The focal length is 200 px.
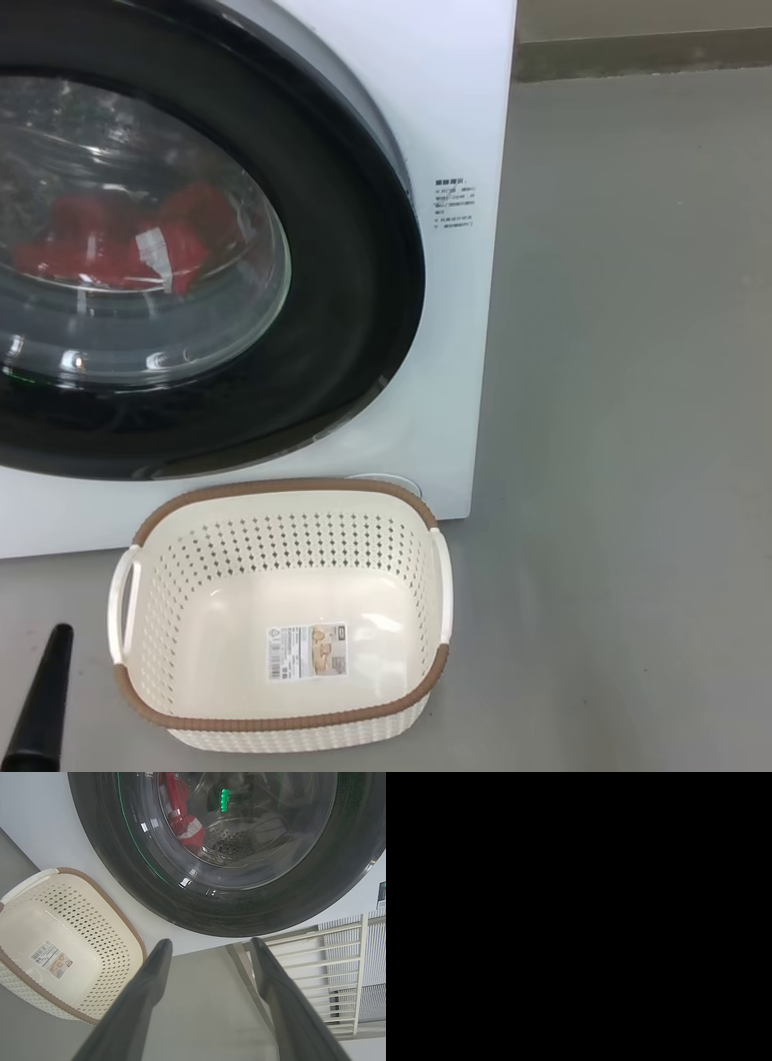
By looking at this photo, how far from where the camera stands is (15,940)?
16.62 inches

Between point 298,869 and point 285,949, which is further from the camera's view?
point 285,949

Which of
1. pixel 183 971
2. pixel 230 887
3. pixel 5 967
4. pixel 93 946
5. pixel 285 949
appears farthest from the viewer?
pixel 285 949

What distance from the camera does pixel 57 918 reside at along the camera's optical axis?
0.514 metres

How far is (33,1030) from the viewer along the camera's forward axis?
1.301ft

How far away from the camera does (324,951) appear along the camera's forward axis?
1650 millimetres

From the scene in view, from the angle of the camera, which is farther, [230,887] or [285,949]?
[285,949]

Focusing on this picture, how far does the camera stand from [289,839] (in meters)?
0.367

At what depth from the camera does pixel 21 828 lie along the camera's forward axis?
42.8cm

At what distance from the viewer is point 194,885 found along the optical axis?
41.1 cm

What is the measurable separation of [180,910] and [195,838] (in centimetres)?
17.5

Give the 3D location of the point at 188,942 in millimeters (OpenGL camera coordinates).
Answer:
(-11, -76, -543)

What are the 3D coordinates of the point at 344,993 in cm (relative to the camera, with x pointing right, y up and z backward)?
(158.5, -80.3, -185.0)

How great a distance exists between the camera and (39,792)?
37.5 cm

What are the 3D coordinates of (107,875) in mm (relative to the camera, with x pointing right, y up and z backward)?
(-190, 91, -456)

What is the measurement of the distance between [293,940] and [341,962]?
49.3 cm

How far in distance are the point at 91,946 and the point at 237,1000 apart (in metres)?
1.331

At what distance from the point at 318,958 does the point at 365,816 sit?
71.24 inches

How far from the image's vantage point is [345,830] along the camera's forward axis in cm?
28.6

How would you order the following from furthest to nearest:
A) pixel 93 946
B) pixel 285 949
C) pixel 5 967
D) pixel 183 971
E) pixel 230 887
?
1. pixel 285 949
2. pixel 183 971
3. pixel 93 946
4. pixel 230 887
5. pixel 5 967

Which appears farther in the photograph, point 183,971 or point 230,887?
point 183,971

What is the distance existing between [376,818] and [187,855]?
33.1 centimetres

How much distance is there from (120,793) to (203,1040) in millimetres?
1033
